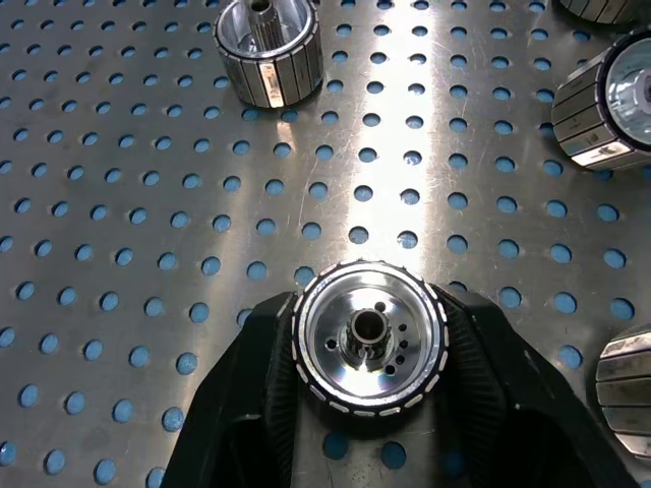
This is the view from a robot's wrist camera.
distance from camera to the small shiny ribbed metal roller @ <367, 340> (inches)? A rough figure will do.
Roughly 4 in from the viewpoint.
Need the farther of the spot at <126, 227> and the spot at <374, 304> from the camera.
The spot at <126, 227> is deeper.
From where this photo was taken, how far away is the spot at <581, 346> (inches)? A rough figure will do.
4 in.
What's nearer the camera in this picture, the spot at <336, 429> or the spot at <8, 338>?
That would be the spot at <336, 429>.
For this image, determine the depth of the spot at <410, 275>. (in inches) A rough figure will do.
Close to 4 in.
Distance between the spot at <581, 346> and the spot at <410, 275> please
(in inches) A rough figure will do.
approx 2 in
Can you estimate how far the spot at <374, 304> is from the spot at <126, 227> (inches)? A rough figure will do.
It comes to 4 in.
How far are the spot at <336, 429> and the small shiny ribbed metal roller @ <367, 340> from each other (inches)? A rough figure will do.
Best guess: 1 in.
